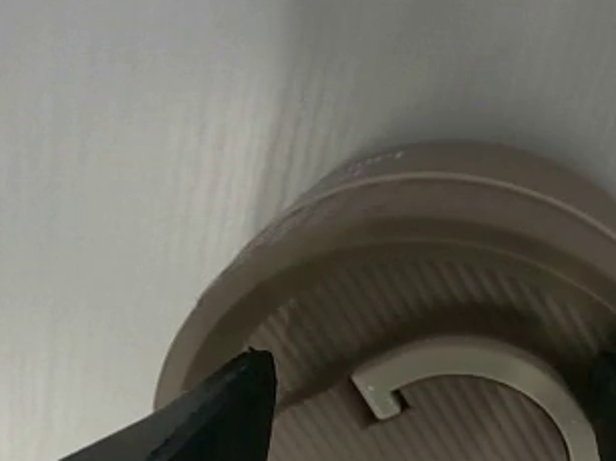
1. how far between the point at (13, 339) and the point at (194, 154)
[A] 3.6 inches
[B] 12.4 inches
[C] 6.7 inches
[A] 3.6 inches
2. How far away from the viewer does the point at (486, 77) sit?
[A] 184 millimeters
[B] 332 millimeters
[A] 184 millimeters
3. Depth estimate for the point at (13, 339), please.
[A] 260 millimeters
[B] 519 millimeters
[A] 260 millimeters
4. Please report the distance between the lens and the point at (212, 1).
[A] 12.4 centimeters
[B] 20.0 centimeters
[B] 20.0 centimeters
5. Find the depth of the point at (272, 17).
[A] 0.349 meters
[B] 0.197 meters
[B] 0.197 meters
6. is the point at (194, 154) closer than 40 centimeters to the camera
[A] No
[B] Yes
[B] Yes
